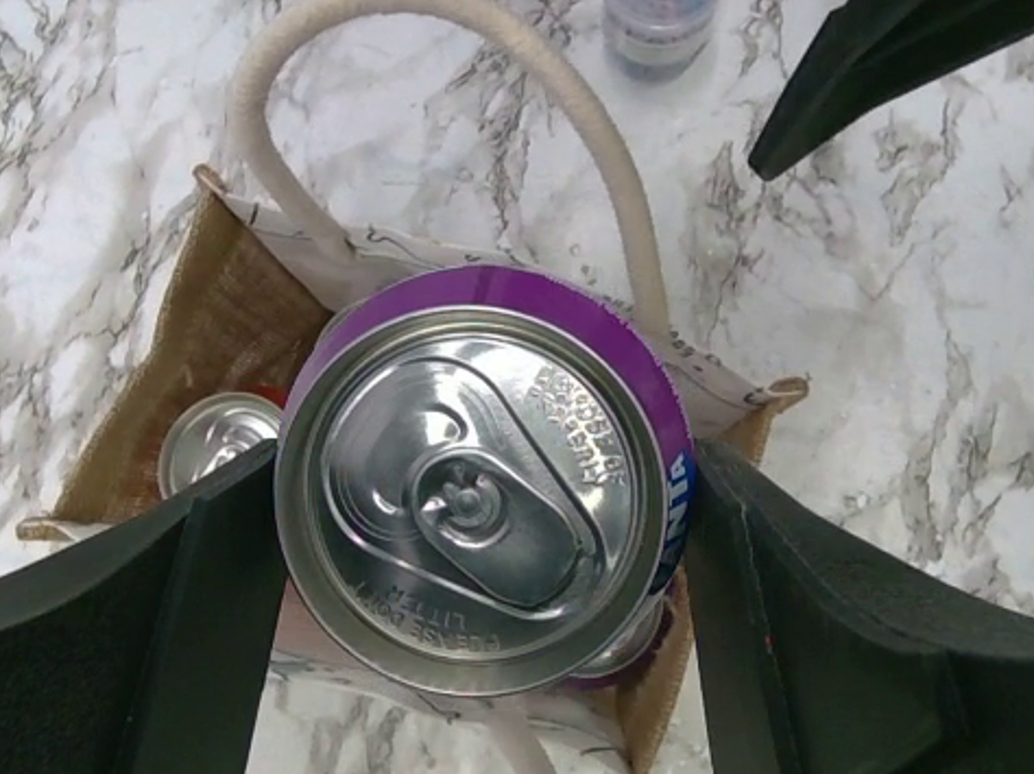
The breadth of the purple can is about 2.2 inches.
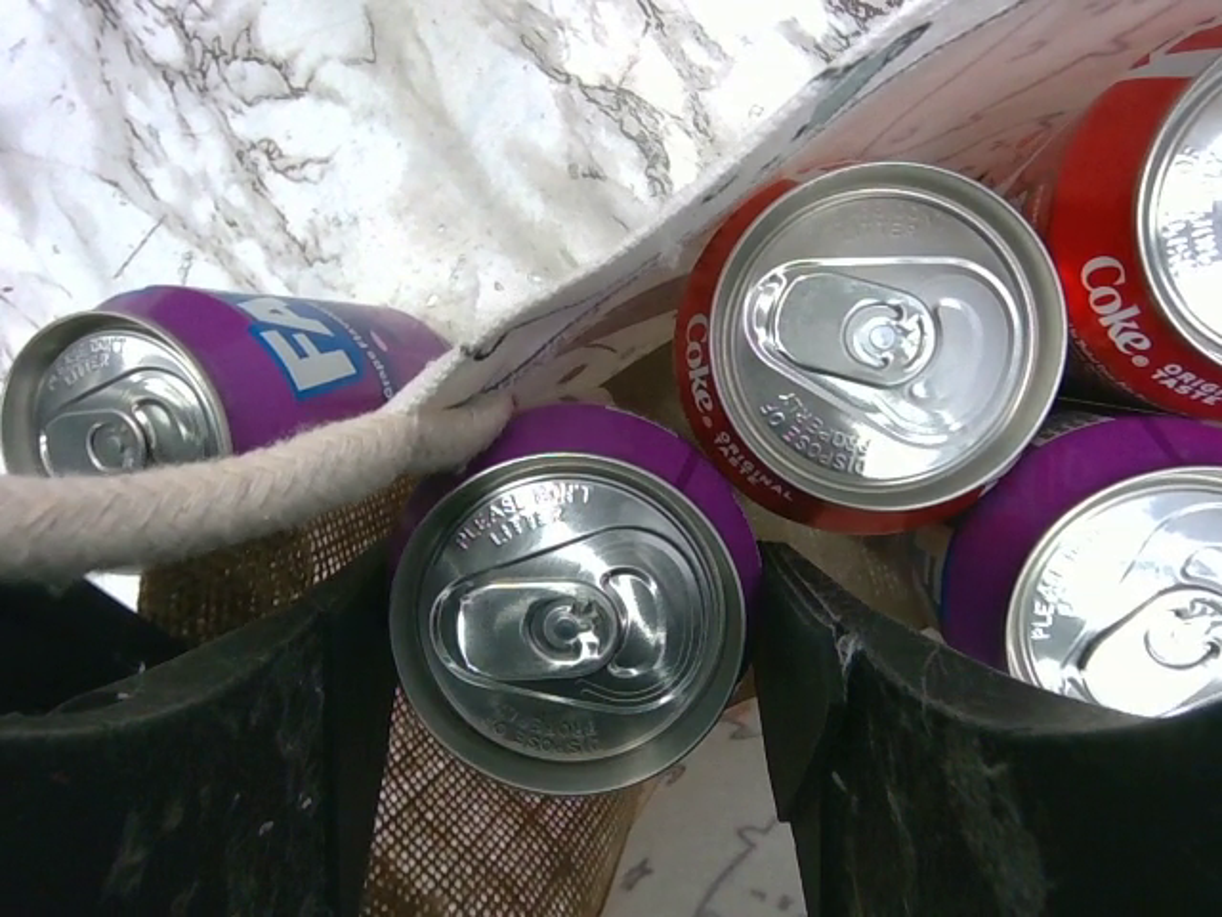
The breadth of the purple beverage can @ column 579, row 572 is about 2.2 inches.
